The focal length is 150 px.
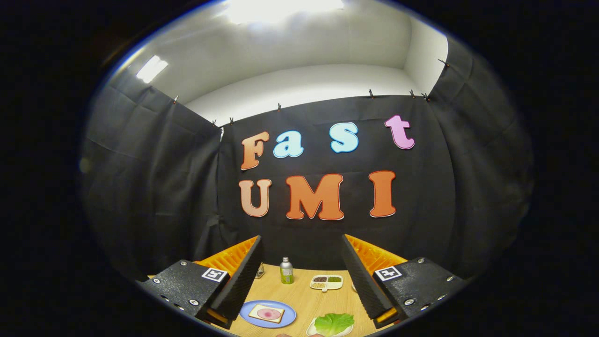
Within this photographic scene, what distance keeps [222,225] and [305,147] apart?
1059 mm

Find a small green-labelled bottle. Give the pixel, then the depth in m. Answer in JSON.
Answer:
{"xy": [286, 271], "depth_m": 0.612}

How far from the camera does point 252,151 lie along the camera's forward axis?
4.045 ft

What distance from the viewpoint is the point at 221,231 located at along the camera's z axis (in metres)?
1.15

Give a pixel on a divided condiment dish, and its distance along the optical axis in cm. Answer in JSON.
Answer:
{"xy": [326, 282], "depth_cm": 60.8}

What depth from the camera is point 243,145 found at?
1286 mm

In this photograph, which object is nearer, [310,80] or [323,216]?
[323,216]

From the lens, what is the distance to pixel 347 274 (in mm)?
685

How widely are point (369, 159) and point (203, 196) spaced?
1.36 meters

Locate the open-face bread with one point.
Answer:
(267, 313)

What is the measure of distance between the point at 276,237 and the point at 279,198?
1.077ft

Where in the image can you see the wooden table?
(304, 295)

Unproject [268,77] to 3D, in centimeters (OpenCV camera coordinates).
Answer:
(-53.6, -172.7, 187.8)

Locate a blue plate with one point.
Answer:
[248, 309]

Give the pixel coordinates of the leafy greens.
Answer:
(334, 323)

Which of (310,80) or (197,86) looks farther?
(197,86)

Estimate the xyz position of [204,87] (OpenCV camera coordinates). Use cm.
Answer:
(-188.2, -191.2, 199.3)

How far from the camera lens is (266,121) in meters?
1.28

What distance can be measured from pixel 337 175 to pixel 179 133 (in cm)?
132.9

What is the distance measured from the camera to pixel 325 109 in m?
1.13

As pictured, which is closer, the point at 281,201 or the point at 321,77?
the point at 281,201

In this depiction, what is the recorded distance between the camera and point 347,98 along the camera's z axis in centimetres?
110.7

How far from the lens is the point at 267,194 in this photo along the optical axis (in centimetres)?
109.5
